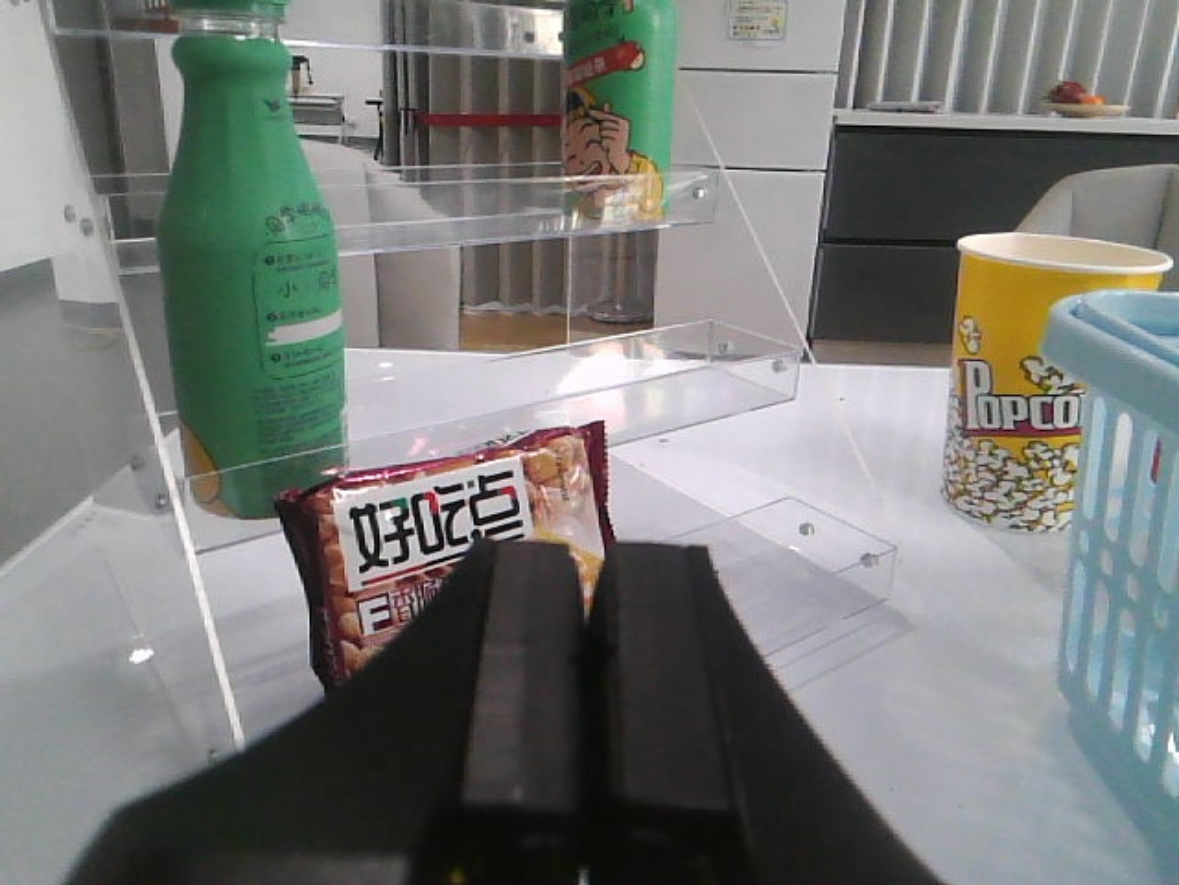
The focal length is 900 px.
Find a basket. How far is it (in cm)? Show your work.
Pixel: (1124, 537)
Edge pixels: (1110, 290), (1110, 784)
Size in pixels = 784 − 290 = 494 px
Physical size ≈ 20.5 cm
Distance from the camera = focal length × physical size / size in pixels = 900 × 20.5 / 494 = 37.3 cm
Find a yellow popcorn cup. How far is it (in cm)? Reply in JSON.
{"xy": [1032, 389], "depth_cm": 55.4}
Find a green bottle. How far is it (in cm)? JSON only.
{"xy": [247, 279], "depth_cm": 33.2}
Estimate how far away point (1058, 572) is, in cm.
54.3
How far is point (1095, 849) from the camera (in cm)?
34.6
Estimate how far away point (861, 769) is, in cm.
38.3
